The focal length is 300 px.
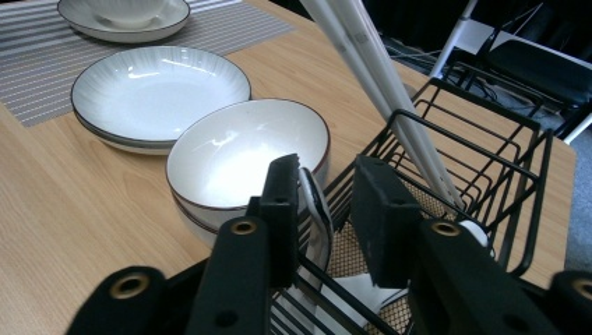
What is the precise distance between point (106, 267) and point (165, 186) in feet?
0.275

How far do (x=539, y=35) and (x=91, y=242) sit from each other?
7.181 feet

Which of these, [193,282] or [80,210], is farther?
[80,210]

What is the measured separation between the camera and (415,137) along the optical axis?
0.179 m

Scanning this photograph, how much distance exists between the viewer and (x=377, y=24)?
2.157 m

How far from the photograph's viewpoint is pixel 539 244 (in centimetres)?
30.5

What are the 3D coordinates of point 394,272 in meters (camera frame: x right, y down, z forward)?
(0.026, 0.028, 0.079)

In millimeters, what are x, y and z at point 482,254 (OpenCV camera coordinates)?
(38, 18, 61)

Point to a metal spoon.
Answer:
(316,204)

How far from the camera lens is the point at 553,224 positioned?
1.075 feet

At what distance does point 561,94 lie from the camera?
3.424 feet

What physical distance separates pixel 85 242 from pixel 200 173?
0.353 feet

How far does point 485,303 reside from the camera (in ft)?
0.162

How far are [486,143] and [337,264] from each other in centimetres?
30.0

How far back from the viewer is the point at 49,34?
0.429 meters

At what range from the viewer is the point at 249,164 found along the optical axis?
9.81 inches

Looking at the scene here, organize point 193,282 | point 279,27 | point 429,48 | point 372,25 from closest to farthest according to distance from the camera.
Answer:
point 193,282 → point 372,25 → point 279,27 → point 429,48

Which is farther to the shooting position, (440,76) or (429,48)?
(429,48)
